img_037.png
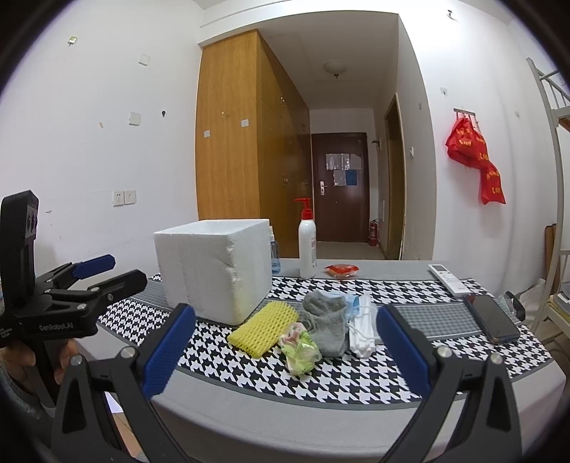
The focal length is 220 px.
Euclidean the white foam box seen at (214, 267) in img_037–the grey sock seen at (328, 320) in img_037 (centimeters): 19.4
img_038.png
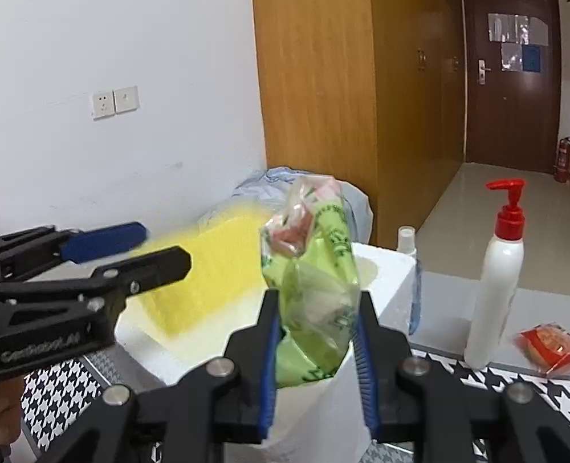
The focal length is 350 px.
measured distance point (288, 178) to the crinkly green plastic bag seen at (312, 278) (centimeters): 150.9
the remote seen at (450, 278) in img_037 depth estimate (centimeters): 41.5
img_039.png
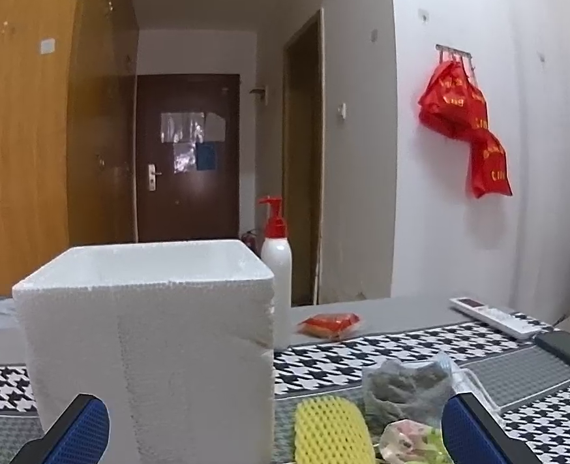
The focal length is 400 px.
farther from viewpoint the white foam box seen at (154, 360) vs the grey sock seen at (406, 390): grey sock
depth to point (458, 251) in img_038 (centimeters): 188.4
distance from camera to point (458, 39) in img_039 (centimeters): 156.4
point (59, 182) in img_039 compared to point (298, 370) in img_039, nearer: point (298, 370) in img_039
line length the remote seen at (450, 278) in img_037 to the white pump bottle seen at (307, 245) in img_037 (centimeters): 37.3
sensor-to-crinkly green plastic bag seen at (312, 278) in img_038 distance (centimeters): 10.1
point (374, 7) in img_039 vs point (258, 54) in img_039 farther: point (258, 54) in img_039
